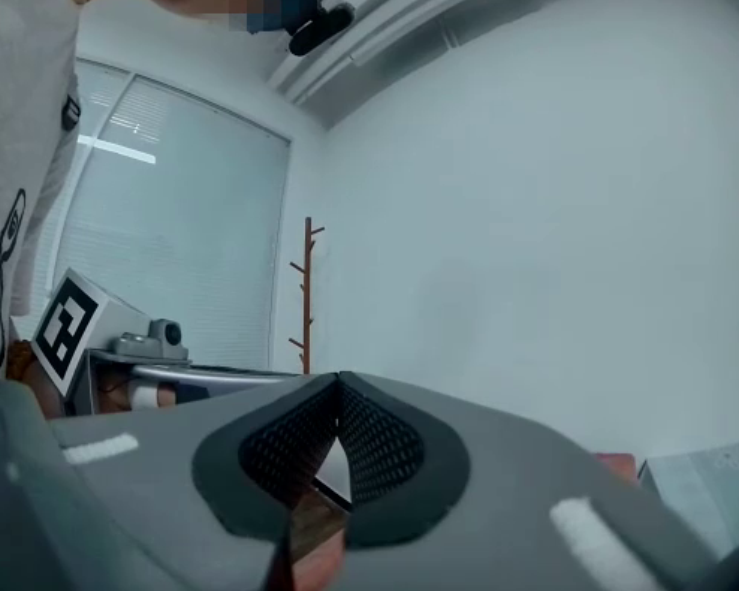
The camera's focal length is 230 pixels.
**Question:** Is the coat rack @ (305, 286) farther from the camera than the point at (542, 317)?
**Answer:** yes

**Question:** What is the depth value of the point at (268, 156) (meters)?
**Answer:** From the viewpoint of this photo, the point at (268, 156) is 1.173 m away.

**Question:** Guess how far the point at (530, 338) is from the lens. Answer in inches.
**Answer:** Relative to the camera, the point at (530, 338) sits at a depth of 27.7 in.

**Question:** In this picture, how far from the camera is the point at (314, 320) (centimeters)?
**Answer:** The point at (314, 320) sits 144.5 cm from the camera.

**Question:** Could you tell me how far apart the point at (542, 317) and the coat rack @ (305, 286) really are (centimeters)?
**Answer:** Straight-line distance, the point at (542, 317) to the coat rack @ (305, 286): 103.7 cm.

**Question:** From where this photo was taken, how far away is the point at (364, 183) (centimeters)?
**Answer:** In camera coordinates, the point at (364, 183) has a depth of 123.0 cm.

